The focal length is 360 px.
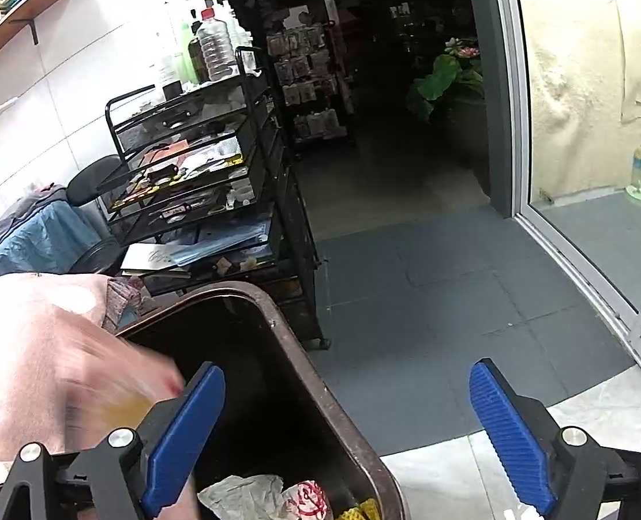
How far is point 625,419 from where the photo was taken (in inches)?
22.75

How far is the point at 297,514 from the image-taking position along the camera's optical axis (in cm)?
33.7

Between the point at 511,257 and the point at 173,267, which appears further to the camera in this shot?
the point at 511,257

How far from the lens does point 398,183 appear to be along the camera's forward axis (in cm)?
204.3

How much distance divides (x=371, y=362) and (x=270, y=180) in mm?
596

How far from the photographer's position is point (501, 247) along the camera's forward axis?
1.297 m

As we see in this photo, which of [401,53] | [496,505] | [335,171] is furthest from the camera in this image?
[401,53]

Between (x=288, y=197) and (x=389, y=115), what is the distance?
2.600 m

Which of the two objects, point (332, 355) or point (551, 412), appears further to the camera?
point (332, 355)

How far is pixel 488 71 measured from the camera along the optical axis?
45.74 inches

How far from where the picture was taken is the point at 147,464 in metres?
0.064

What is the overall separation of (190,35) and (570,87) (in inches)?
54.82

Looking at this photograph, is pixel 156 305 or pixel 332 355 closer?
pixel 156 305

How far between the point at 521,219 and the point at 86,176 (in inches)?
71.17

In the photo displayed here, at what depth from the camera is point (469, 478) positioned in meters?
0.627

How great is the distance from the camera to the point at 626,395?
0.625m

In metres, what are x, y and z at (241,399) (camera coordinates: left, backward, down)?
(0.092, -0.375, 0.157)

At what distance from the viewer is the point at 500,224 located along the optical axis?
142.8 centimetres

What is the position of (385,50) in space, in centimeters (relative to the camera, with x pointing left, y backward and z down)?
(-54.7, -277.1, -190.1)

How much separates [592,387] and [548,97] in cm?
108.0

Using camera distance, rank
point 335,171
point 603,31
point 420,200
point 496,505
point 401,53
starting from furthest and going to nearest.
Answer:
point 401,53, point 335,171, point 420,200, point 603,31, point 496,505

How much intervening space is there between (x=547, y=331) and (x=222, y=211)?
3.145 ft

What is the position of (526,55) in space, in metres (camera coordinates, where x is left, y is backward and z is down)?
(-0.748, -0.998, -0.780)
